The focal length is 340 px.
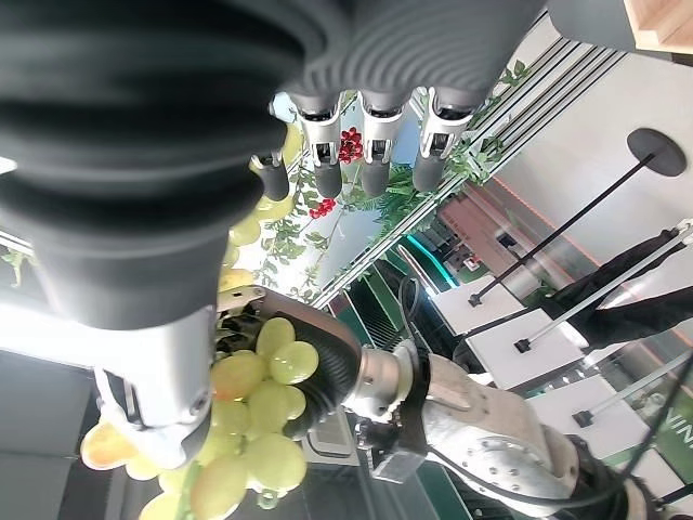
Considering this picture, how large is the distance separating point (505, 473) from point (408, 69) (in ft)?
1.003

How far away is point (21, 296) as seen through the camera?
16.0 cm

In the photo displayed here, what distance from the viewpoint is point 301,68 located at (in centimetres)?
6.2

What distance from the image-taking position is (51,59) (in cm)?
4.1

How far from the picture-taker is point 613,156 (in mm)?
1659

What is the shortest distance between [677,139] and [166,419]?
196.0 cm

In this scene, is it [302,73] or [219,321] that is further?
[219,321]

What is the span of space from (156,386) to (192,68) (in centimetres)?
8.2

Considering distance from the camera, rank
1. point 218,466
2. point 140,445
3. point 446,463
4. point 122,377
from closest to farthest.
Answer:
1. point 122,377
2. point 140,445
3. point 218,466
4. point 446,463

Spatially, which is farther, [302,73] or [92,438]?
[92,438]

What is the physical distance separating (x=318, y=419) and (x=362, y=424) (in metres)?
0.070

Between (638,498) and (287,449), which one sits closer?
(287,449)

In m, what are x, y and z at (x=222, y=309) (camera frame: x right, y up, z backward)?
(-0.066, -0.020, -0.210)

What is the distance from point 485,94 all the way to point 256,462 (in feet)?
0.599

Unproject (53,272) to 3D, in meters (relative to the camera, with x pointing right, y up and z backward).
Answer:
(-0.052, 0.001, -0.064)

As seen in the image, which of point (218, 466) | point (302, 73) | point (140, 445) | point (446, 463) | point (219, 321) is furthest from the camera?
point (446, 463)

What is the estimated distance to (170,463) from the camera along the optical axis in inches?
5.27

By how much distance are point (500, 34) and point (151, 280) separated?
0.288ft

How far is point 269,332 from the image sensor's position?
21.0cm

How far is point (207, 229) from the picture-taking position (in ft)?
0.210

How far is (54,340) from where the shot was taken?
15.2cm

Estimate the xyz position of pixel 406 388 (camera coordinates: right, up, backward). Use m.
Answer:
(0.060, -0.089, -0.271)

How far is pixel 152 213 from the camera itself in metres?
0.058
